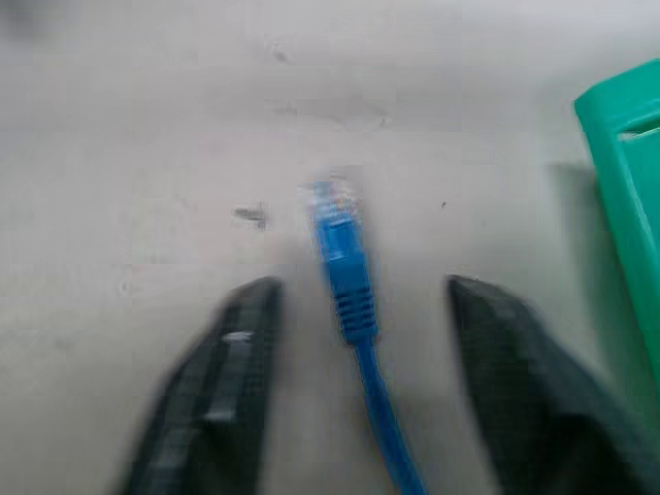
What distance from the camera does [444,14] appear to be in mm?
142

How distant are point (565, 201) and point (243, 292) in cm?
10.2

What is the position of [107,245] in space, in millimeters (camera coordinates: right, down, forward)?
(-52, 0, 97)

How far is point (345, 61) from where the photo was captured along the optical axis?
0.420 feet

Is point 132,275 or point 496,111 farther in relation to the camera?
point 496,111

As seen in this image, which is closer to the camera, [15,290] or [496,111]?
[15,290]

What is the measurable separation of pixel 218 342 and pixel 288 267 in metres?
0.03

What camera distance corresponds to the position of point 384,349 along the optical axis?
0.10 meters

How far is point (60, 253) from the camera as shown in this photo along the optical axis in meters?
0.10

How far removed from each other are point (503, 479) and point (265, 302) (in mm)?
58

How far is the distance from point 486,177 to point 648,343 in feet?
0.20

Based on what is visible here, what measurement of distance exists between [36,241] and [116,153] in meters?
0.03

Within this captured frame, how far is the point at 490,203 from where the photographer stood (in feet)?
0.40

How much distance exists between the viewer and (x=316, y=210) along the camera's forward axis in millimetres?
110

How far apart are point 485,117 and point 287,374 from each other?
10.1 cm

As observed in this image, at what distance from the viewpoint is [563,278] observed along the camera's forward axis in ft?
0.38

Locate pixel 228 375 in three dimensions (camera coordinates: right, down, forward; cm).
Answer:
(-1.6, 2.1, 6.7)

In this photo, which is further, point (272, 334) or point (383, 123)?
point (383, 123)

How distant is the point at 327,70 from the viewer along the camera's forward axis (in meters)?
0.13

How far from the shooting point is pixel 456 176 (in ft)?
0.40

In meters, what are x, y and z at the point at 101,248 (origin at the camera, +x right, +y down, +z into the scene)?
(-0.054, 0.000, 0.097)
